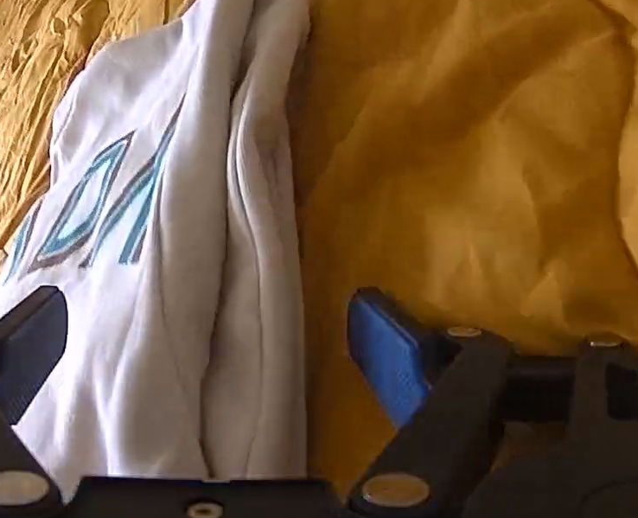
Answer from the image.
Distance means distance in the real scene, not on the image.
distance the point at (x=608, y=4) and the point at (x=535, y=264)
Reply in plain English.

They're about 7.2 centimeters apart.

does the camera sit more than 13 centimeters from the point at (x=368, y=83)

Yes

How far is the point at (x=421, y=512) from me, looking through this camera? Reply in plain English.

About 5.9 centimeters.

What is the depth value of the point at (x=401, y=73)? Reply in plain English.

It's 18.6 centimeters away.

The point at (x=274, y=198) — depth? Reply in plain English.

I'd say 17.0 centimeters.

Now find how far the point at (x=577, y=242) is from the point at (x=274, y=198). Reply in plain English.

8.0 centimeters

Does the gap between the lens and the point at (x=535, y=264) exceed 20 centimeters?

No

